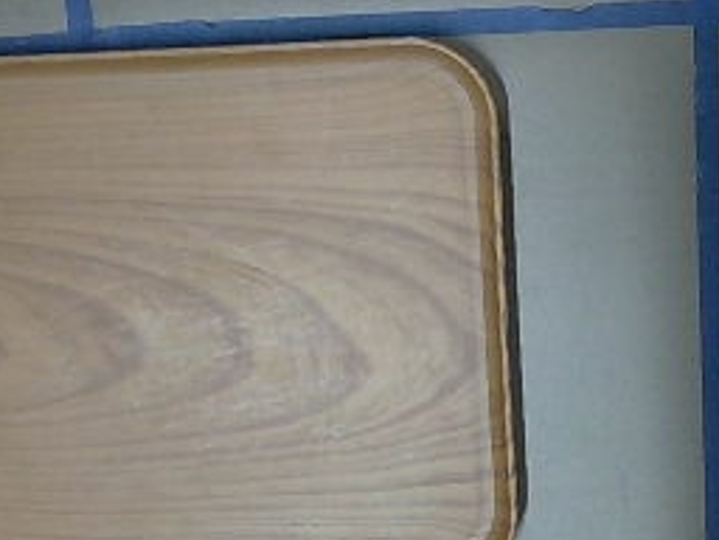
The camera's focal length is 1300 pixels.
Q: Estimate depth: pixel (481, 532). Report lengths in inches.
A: 20.9 in.
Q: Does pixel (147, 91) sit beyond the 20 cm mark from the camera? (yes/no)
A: Yes.
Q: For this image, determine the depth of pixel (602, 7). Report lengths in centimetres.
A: 48.7 cm.
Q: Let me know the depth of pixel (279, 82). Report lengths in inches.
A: 20.2 in.
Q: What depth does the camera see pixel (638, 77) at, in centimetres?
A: 48.9 cm.
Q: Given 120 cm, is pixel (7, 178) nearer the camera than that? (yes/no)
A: Yes.
